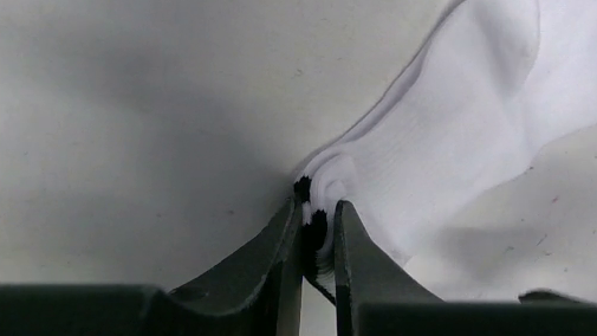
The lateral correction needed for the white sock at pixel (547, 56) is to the right.
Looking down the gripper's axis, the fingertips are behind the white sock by 8.0 centimeters.
